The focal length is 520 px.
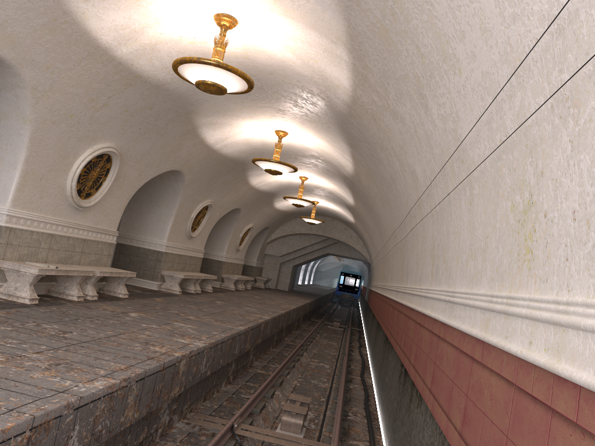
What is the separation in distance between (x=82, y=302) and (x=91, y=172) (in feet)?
7.17

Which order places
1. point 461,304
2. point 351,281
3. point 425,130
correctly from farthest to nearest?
1. point 351,281
2. point 425,130
3. point 461,304

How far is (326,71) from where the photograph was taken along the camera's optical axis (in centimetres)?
665

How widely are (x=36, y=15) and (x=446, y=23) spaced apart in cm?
462

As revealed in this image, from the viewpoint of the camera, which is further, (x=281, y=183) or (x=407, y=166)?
(x=281, y=183)

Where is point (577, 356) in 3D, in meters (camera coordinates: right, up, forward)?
(0.87, -0.42, 1.61)

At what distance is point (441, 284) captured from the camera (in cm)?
439

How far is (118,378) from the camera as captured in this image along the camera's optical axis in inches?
166

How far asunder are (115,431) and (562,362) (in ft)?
12.2

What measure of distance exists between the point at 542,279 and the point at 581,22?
0.94 meters

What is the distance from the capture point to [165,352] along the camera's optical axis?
5.60 meters

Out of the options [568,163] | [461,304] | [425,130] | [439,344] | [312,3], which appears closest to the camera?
[568,163]

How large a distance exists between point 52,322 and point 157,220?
7.14 meters

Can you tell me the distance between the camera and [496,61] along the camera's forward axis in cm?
254

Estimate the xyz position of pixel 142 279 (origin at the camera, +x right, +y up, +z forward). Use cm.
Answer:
(-391, -143, 1297)

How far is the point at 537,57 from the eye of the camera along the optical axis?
2073 mm

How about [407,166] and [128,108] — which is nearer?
[407,166]

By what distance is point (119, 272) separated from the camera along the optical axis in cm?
941

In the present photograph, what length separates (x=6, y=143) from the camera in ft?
23.2

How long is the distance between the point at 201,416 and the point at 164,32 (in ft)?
16.4

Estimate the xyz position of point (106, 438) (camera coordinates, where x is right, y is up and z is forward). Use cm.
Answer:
(-153, -173, 412)

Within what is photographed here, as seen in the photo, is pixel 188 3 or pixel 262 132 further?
pixel 262 132

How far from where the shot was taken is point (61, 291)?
8.26m
